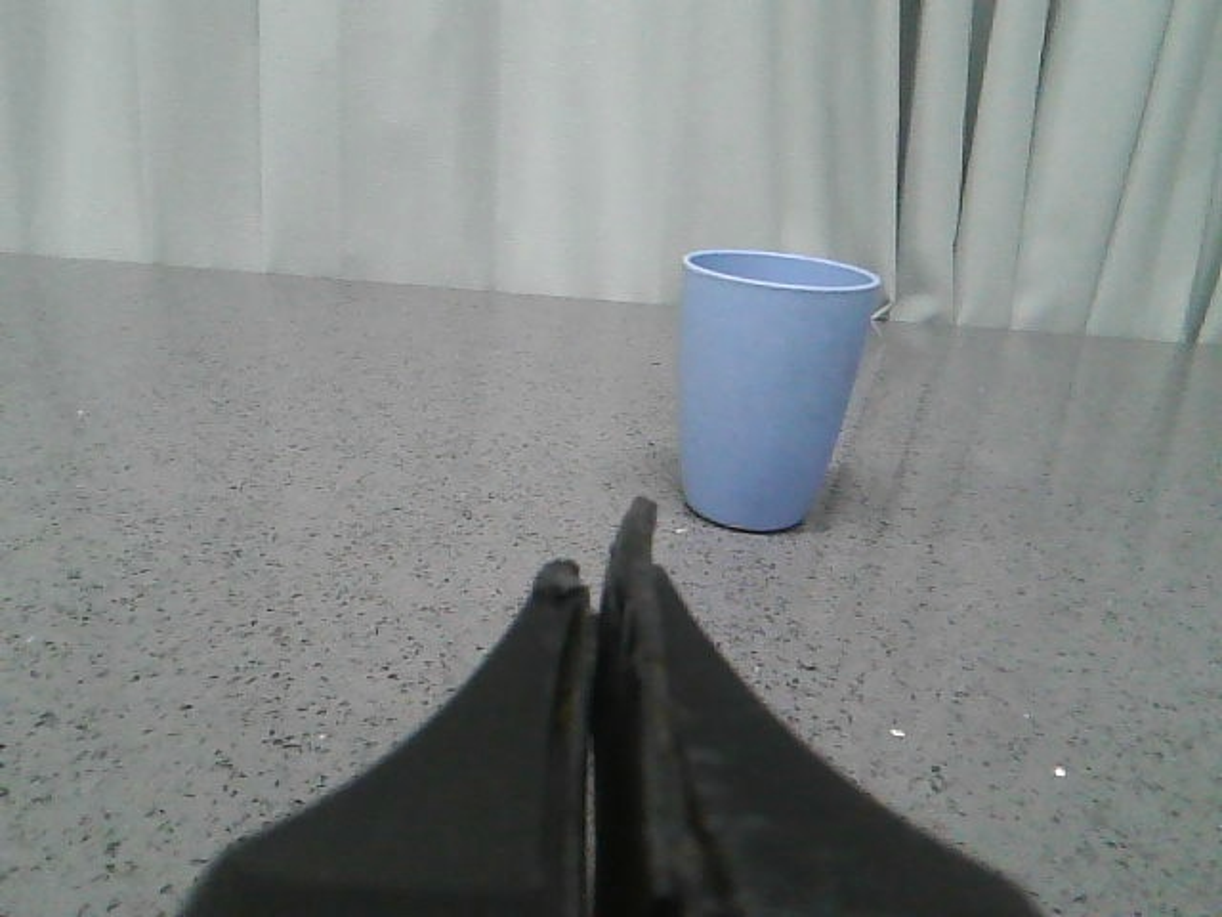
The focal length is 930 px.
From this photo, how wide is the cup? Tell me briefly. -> To grasp the cup, the gripper must open about 2.6in.
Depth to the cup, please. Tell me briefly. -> Along the camera's viewing axis, the cup is 13.6in out.
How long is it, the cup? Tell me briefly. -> The real-world length of the cup comes to approximately 4.7in.
